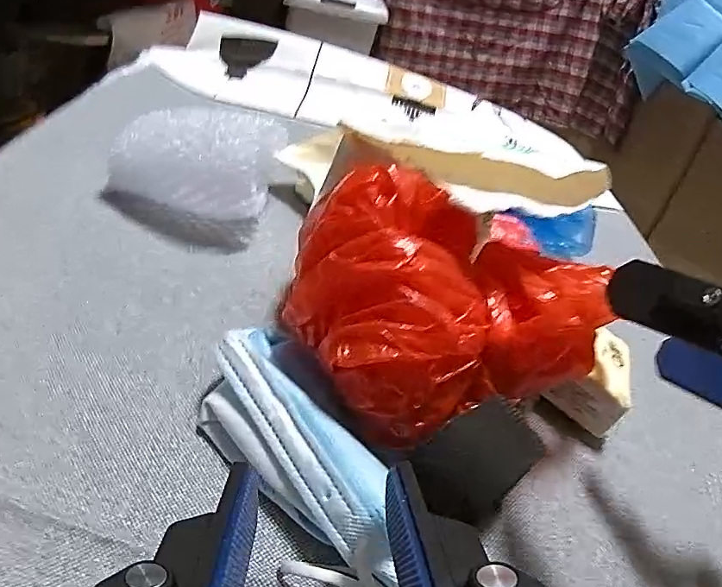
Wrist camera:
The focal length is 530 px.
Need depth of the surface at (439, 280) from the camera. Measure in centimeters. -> 15.1 cm
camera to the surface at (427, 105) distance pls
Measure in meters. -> 0.468 m
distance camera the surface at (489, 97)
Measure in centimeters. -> 115.9 cm
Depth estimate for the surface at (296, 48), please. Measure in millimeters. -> 460 mm
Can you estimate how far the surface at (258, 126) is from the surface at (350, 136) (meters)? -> 0.078 m
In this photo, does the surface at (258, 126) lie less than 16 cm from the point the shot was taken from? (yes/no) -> no
